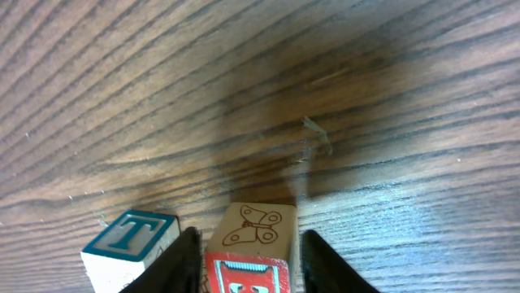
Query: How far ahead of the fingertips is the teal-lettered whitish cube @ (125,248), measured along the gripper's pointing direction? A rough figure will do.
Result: about 1 cm
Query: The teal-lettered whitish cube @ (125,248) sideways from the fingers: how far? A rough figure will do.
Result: left: 6 cm
